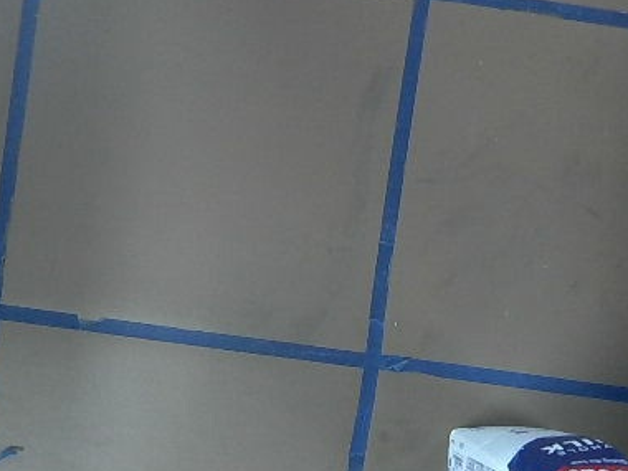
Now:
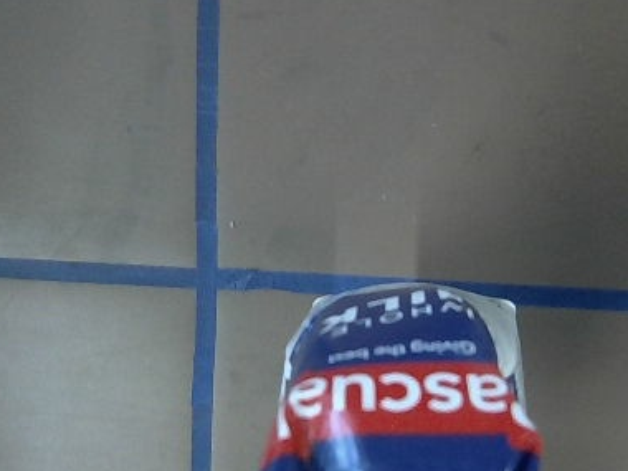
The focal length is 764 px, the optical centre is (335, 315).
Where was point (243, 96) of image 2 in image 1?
[414, 234]
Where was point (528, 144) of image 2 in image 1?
[609, 285]
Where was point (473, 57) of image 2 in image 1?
[576, 223]
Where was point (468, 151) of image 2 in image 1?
[567, 286]
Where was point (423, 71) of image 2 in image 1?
[541, 230]
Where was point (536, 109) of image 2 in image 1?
[616, 262]
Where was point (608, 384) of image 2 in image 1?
out of view
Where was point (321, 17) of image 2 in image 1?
[474, 186]
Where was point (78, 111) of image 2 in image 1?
[294, 233]
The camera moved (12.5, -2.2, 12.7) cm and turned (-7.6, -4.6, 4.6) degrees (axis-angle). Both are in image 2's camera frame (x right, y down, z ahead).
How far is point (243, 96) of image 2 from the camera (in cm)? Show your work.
Same point in image 1: (414, 234)
Lens distortion: small
Corrected for the turn = (414, 234) rotated by (7.6, 4.6, -4.6) degrees = (468, 119)
Shift in x = 468 − 243 = 225 px
Pixels from centre = 468 − 335 = 133 px
Depth = (focal length × move right − pixels from centre × move ahead) ÷ shift = (764 × 12.5 − 133 × 12.7) ÷ 225 = (9550 − 1689.1) ÷ 225 = 7860.9 ÷ 225 = 34.9 cm
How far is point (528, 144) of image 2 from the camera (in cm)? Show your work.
Same point in image 1: (609, 285)
Lens distortion: small
Corrected for the turn = (609, 285) rotated by (7.6, 4.6, -4.6) degrees = (678, 154)
Shift in x = 678 − 528 = 150 px
Pixels from centre = 678 − 335 = 343 px
Depth = (focal length × move right − pixels from centre × move ahead) ÷ shift = (764 × 12.5 − 343 × 12.7) ÷ 150 = (9550 − 4356.1) ÷ 150 = 5193.9 ÷ 150 = 34.6 cm
